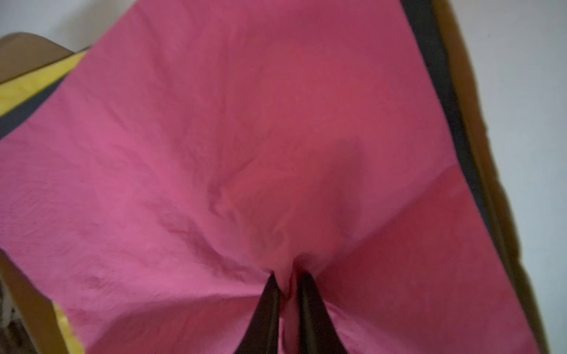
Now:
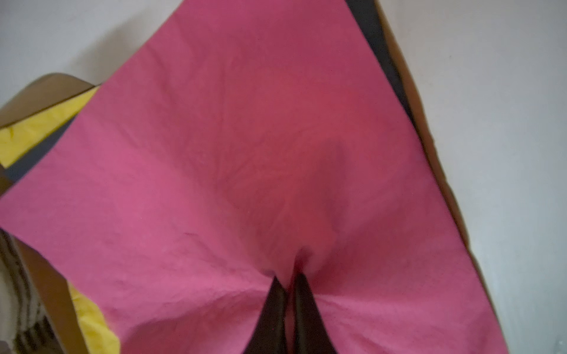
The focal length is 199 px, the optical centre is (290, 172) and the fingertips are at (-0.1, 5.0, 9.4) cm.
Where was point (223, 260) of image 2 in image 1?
[216, 261]
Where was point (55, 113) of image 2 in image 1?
[26, 84]
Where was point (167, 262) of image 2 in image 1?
[151, 261]
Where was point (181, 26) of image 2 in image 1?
out of view
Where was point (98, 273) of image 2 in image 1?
[67, 267]
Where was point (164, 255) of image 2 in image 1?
[148, 252]
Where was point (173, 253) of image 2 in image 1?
[158, 250]
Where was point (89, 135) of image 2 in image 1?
[71, 111]
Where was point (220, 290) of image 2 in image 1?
[210, 292]
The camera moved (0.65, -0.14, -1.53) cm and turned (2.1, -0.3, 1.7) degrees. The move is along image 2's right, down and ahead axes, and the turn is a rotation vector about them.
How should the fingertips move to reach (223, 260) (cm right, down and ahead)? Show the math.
Match in image 1: (216, 261)
Lens distortion: small
Corrected for the turn = (216, 261) rotated by (-2.1, 0.3, -1.7) degrees = (219, 272)
Parallax in y = 272 - 260 = 12 px
Pixels from centre = 272 - 172 = 100 px
Depth = (focal length * move down - pixels from centre * move ahead) / parallax = (199 * (-0.14) - 100 * (-1.53)) / 12 = (-27.86 - (-153)) / 12 = 125.14 / 12 = 10.4 cm
Right of the camera: about -3.5 cm
Down from the camera: about 4.4 cm
From the fingertips = (right, down, depth) - fingertips = (-3.5, 4.4, 10.4) - (-0.1, 5.0, 9.4) = (-3.4, -0.6, 1.0) cm
Would closing now pinch that exact spot? maybe
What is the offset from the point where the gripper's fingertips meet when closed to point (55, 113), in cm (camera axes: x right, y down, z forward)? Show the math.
Match in image 1: (26, 84)
Lens distortion: small
Corrected for the turn = (26, 84) rotated by (-2.1, 0.3, -1.7) degrees = (30, 101)
Parallax in x = 30 - 55 = -25 px
Pixels from centre = 30 - 290 = -260 px
Depth = (focal length * move right - pixels from centre * move ahead) / parallax = (199 * 0.65 - (-260) * (-1.53)) / (-25) = (129.35 - 397.8) / (-25) = -268.45 / (-25) = 10.7 cm
Right of the camera: about -12.7 cm
Down from the camera: about -3.0 cm
From the fingertips = (right, down, depth) - fingertips = (-12.7, -3.0, 10.7) - (-0.1, 5.0, 9.4) = (-12.6, -8.0, 1.3) cm
Would closing now pinch that exact spot? no
